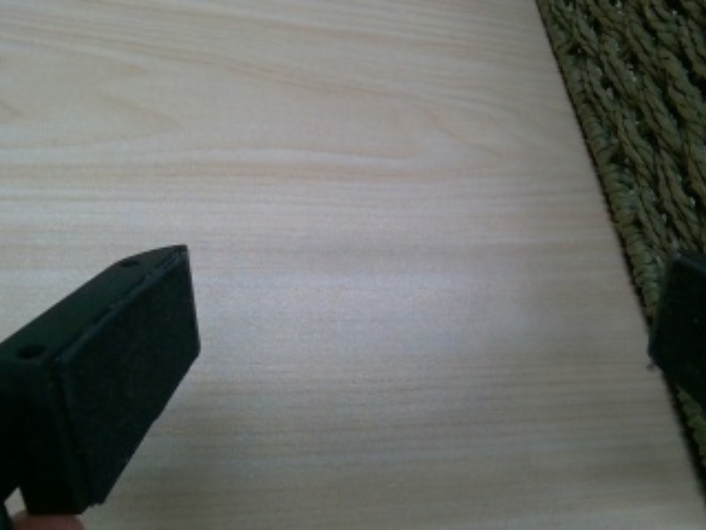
> Camera-to-point at x=495, y=338 range in centimeters? Tell me briefly.
Maybe 14.0 cm.
> the depth at the point at x=530, y=433 in centimeters? Tell me briefly.
12.8 cm or so.
> is the camera less than 30 cm away from the point at x=354, y=484
Reply YES or NO.
YES.
> Where along the depth axis is the point at x=93, y=272, counting from the camera in centimeters? Tell me briefly.
Maybe 13.2 cm.
> Compared with the point at x=636, y=274, is the point at x=501, y=493 farther from the camera? Reply YES or NO.
NO.
